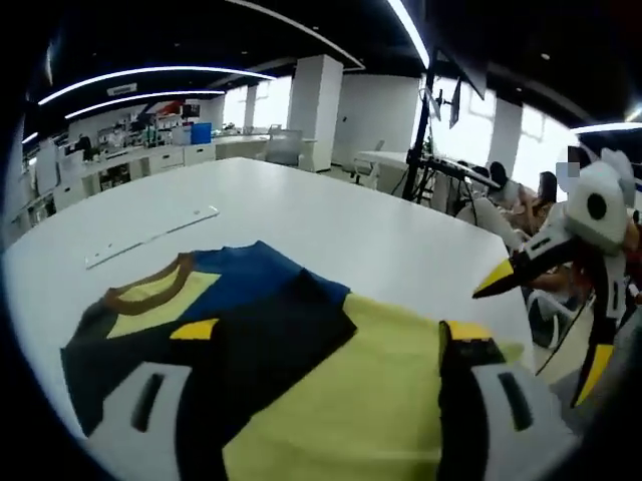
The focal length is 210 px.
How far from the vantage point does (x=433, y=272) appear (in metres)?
0.29

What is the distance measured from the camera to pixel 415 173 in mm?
765

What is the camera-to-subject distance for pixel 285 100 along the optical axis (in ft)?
14.53

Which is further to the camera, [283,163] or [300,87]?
[300,87]

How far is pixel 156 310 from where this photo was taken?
155mm

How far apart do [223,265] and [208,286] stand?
0.04 metres

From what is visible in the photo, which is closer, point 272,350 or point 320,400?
point 320,400

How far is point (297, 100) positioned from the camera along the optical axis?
355.5cm

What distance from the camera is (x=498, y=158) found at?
3.15 m

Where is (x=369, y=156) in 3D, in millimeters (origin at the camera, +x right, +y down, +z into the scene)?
(404, -800, 1988)

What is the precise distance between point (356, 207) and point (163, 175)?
2.434 ft

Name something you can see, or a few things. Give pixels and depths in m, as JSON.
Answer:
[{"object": "thin white strip", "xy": [150, 235], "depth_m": 0.272}, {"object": "white table", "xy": [331, 215], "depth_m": 0.421}, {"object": "brown collar", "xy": [150, 291], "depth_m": 0.171}, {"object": "dark navy panel", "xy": [261, 341], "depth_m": 0.158}, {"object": "blue shoulder", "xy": [256, 276], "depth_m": 0.231}]

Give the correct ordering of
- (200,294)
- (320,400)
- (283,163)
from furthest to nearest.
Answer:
(283,163) → (200,294) → (320,400)

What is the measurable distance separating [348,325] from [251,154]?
9.359 feet

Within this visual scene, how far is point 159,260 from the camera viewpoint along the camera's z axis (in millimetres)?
228

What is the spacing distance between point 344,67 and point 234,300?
5.12 m

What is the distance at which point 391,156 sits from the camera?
204.3 centimetres

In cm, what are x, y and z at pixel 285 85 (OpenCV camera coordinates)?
(-111.1, -382.5, 427.7)
